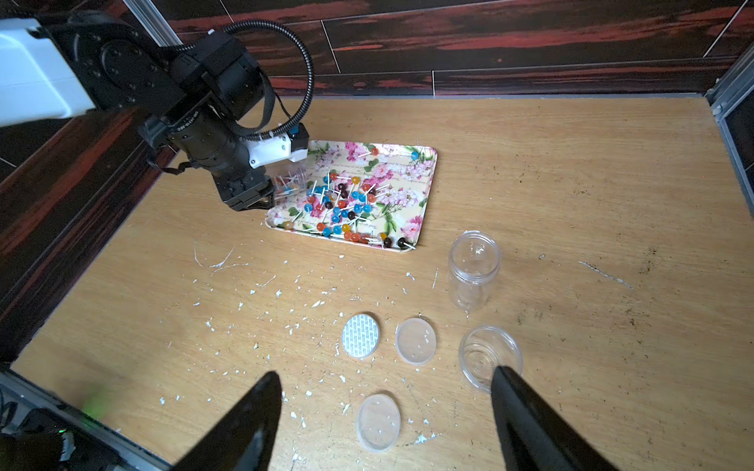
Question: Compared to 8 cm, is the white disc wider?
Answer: no

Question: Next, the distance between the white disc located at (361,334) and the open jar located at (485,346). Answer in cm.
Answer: 16

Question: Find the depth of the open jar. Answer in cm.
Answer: 34

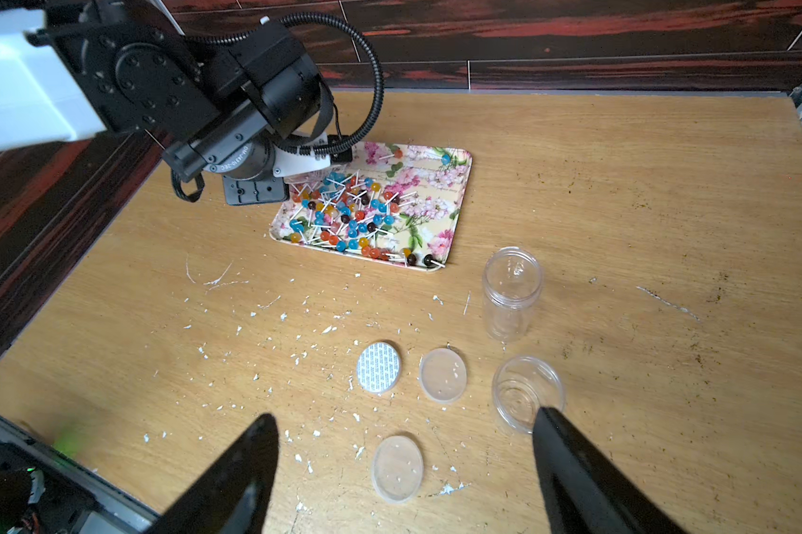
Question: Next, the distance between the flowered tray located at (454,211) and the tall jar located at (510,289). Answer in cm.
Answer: 20

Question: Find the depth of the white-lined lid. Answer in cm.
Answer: 38

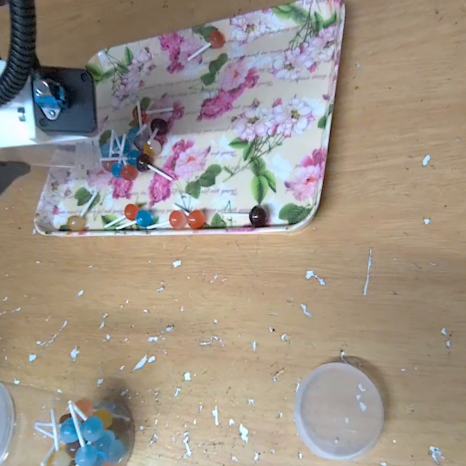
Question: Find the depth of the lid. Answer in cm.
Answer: 27

